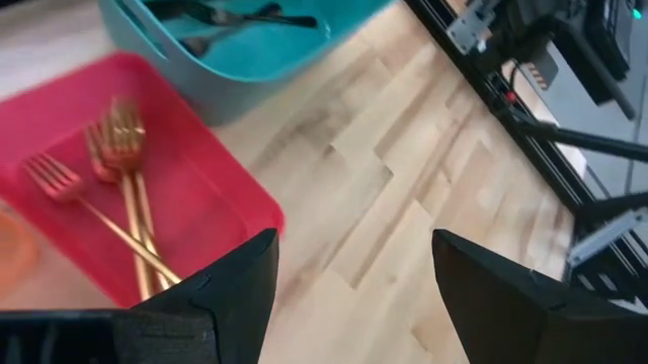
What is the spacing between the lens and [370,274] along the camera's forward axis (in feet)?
1.23

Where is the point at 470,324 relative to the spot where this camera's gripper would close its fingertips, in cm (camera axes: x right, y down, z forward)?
(2.7, 1.7, -2.6)

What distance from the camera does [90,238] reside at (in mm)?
255

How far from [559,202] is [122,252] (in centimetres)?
71.1

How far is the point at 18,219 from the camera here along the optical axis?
0.24 meters

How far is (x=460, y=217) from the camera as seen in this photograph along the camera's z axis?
0.47 m

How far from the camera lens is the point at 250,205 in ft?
0.97

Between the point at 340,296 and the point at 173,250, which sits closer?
the point at 173,250

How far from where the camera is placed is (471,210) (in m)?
0.49

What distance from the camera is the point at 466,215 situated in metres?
0.48

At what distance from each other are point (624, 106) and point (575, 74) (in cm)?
13.3

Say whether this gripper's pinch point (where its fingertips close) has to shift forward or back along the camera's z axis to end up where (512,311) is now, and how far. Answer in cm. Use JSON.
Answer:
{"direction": "back", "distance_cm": 4.2}

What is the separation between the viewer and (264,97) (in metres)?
0.34

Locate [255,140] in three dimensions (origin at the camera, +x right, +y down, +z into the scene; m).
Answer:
(-0.076, -0.048, 0.349)

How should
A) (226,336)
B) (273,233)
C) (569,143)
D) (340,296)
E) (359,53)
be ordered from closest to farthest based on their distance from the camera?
(226,336) → (273,233) → (340,296) → (359,53) → (569,143)

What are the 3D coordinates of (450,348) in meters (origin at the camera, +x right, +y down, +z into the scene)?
(0.152, 0.202, 0.403)

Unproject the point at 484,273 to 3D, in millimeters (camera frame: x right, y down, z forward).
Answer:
(37, 21, 77)

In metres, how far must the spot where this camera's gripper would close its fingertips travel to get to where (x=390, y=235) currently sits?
0.30

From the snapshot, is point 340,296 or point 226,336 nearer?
point 226,336

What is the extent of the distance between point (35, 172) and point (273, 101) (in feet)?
0.73

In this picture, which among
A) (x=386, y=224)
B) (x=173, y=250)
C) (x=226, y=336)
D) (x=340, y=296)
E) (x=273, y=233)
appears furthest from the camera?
(x=386, y=224)

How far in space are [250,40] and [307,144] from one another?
0.14 m

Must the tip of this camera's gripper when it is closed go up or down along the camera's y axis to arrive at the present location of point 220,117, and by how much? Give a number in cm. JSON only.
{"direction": "up", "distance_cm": 8.2}

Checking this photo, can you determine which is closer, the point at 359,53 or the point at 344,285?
the point at 344,285

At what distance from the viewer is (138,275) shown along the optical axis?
0.22 m

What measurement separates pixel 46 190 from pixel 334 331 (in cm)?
27.9

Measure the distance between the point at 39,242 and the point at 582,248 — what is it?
0.76 meters
